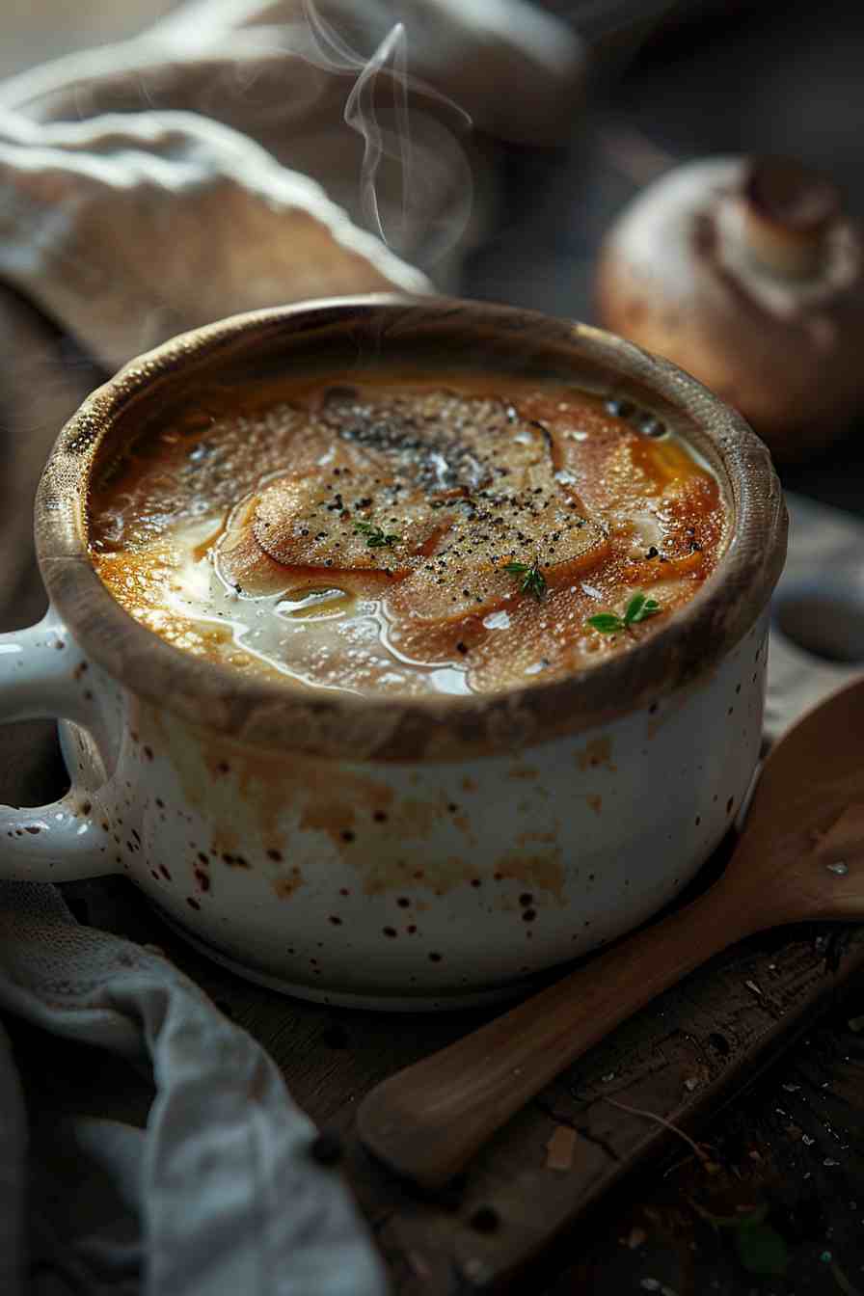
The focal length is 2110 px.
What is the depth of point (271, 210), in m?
0.415
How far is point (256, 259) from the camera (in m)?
0.417
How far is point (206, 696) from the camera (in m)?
0.266
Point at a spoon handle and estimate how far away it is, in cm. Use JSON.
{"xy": [536, 1042], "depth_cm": 28.3}
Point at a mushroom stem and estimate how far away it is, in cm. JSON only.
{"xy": [788, 217], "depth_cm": 48.2}
